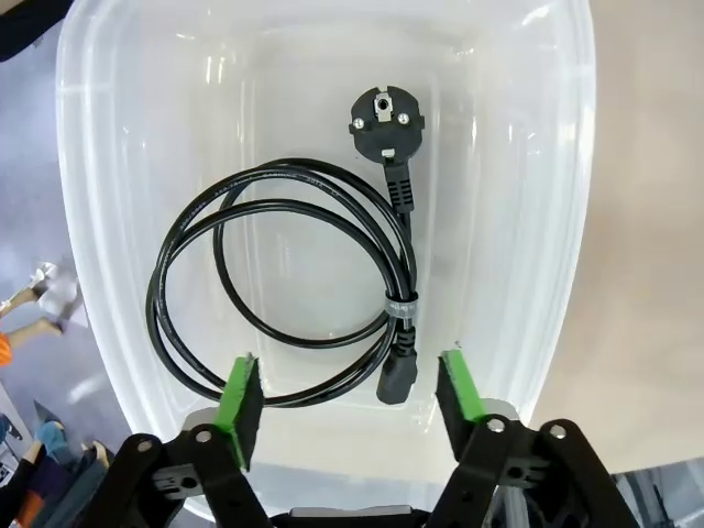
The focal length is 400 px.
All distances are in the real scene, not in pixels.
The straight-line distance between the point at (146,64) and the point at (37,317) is 223.0 cm.
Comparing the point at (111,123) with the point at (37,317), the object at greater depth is the point at (37,317).
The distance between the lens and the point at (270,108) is 22.4 cm.
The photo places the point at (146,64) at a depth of 16.6 cm.
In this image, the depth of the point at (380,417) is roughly 30.9 cm.
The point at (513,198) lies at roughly 23.1 cm from the camera.
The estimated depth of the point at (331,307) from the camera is 27.4 cm.
